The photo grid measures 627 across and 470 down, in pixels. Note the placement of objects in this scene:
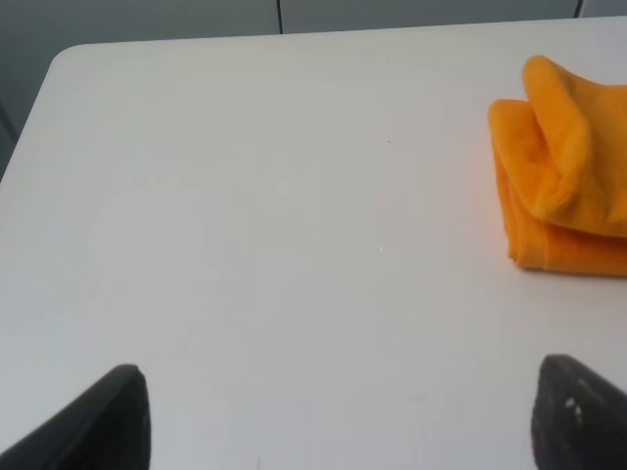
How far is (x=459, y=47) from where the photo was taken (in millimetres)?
625

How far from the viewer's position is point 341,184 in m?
0.51

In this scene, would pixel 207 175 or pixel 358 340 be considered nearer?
pixel 358 340

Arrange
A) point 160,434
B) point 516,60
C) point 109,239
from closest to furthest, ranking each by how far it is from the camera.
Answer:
point 160,434 < point 109,239 < point 516,60

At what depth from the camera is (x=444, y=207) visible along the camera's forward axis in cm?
49.1

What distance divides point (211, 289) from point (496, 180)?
0.26 m

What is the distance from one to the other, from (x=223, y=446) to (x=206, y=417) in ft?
0.07

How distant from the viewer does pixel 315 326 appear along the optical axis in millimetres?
422

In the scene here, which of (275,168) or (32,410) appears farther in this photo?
(275,168)

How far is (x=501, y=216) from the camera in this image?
1.585 ft

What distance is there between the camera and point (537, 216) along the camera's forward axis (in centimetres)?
41.1

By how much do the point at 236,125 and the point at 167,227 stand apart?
130 mm

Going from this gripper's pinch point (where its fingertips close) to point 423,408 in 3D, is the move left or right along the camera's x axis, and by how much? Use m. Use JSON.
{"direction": "right", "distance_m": 0.063}

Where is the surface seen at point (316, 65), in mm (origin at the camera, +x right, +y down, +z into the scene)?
(-3, -177, 609)

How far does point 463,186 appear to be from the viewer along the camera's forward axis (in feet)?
1.66

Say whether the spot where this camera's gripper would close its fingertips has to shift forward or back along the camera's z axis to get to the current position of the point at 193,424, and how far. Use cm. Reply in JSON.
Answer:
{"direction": "forward", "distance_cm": 25.5}

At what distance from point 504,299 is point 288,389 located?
0.17m

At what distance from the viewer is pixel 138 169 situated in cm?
52.0

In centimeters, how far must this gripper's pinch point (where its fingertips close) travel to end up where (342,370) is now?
28.3

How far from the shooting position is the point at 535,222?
1.399 ft

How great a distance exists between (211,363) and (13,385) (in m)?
0.13

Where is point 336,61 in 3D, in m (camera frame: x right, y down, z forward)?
(0.017, -0.182, 0.612)

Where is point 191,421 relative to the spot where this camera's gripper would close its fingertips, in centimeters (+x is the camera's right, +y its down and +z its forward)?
(-8.5, 8.7, 25.6)

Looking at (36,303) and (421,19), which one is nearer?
(36,303)

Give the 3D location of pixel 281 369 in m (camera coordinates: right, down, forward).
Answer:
(-0.026, 0.089, 0.401)

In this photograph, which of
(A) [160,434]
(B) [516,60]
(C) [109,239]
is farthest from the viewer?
(B) [516,60]

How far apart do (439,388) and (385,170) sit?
202 millimetres
